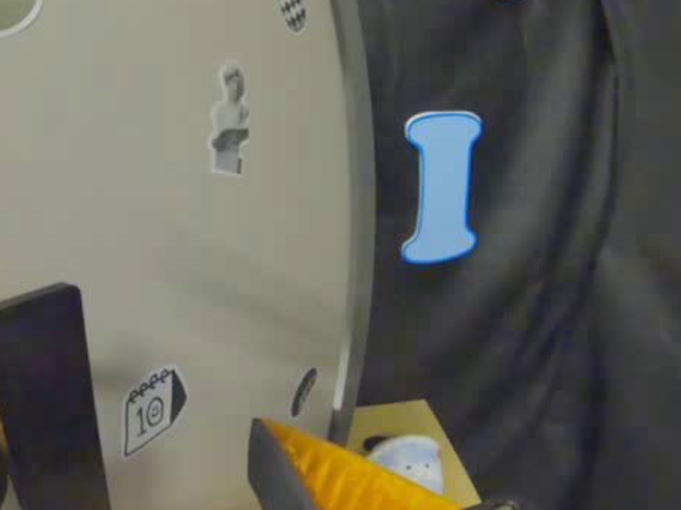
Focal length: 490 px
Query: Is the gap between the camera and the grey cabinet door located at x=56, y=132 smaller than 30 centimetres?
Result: Yes.
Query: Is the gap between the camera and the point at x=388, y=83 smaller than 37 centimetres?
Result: No.
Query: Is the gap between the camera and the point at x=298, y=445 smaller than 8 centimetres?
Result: No.
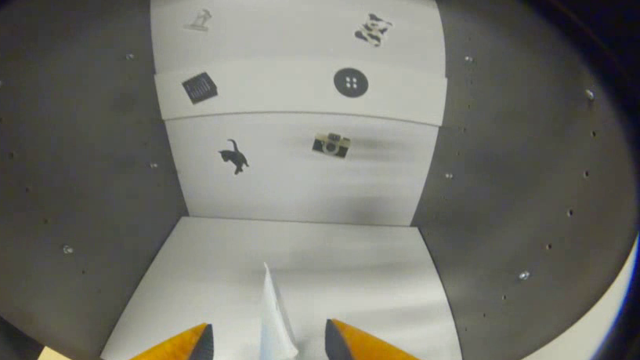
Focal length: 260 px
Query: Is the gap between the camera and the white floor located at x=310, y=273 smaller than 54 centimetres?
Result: Yes.
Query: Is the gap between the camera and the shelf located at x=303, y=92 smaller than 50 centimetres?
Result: Yes.
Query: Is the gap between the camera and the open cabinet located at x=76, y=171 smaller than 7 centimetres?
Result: No.
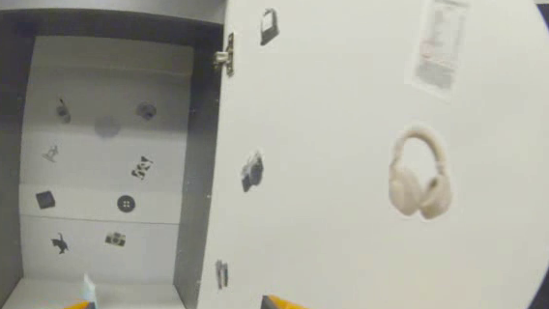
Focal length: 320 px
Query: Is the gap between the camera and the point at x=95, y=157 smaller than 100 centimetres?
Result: Yes.
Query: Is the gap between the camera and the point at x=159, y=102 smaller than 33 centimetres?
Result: No.
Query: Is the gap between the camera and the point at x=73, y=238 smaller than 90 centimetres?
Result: Yes.
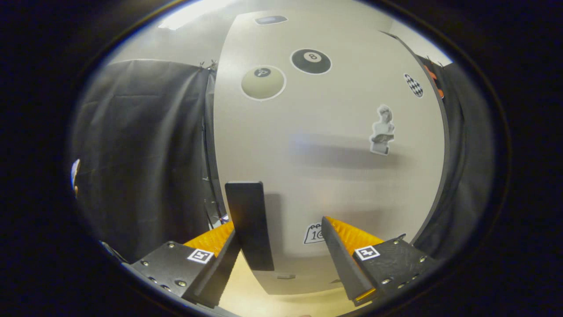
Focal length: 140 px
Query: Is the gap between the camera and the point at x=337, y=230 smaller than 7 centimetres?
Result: No.
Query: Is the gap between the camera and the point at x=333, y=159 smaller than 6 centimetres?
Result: No.
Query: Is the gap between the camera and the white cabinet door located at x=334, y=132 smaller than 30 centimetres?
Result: Yes.
